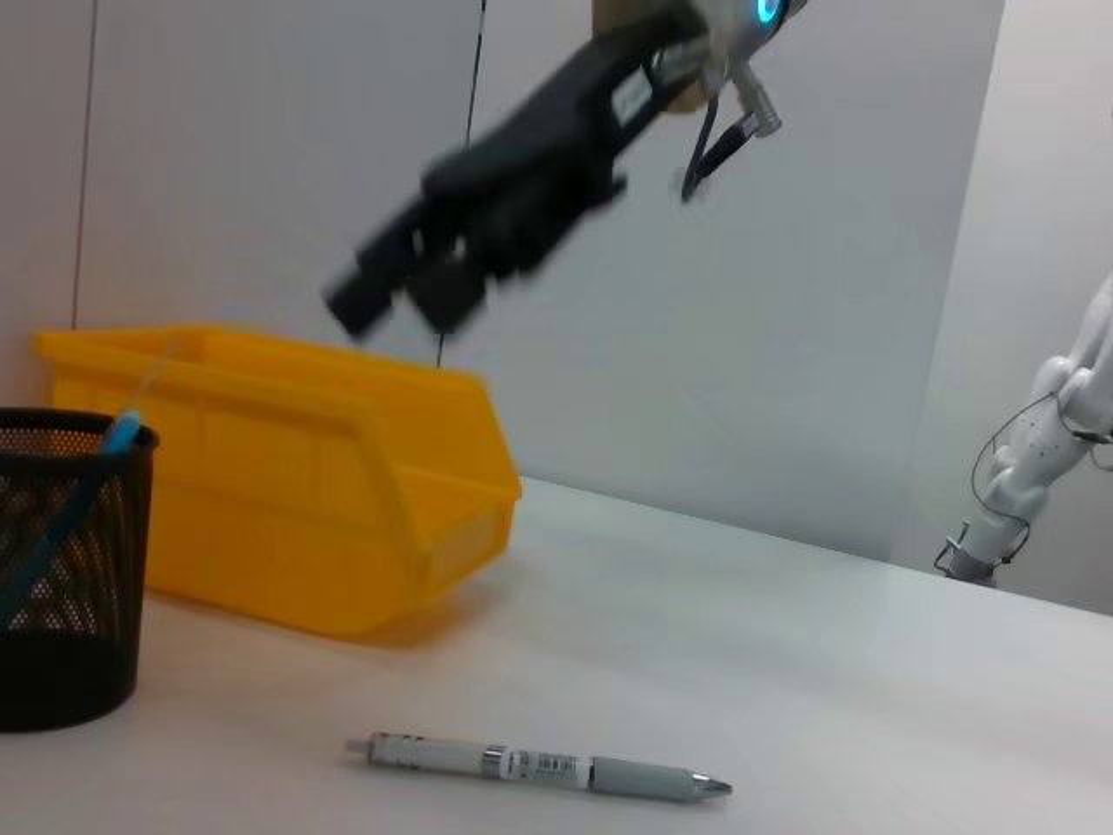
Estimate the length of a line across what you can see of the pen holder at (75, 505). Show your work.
Actual size ~ 12.6 cm
Opposite edges: (79, 413), (79, 722)
Apparent size = 722 - 413 = 309 px
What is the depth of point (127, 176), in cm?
57.9
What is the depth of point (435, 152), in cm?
87.1
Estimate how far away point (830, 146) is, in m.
0.805
